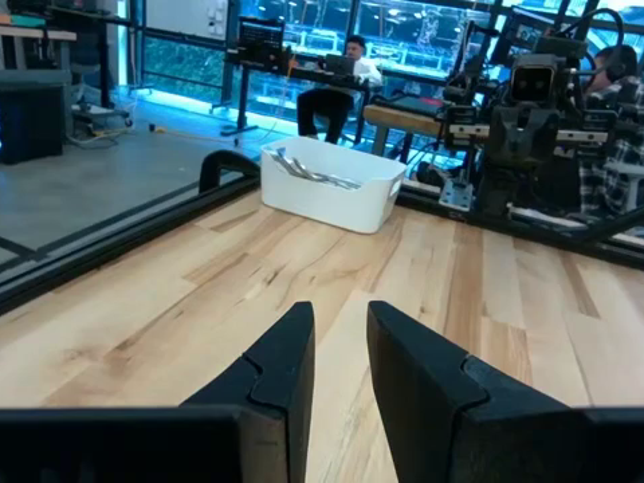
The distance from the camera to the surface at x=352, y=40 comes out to 4.28 metres.
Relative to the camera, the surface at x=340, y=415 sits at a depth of 0.30 metres.
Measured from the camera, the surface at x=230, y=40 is 4.69 metres away.
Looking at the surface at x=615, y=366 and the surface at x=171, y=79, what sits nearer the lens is the surface at x=615, y=366.
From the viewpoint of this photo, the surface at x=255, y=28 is 4.03 metres away.
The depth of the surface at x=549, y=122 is 0.51 metres.
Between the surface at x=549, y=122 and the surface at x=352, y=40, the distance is 4.19 metres.
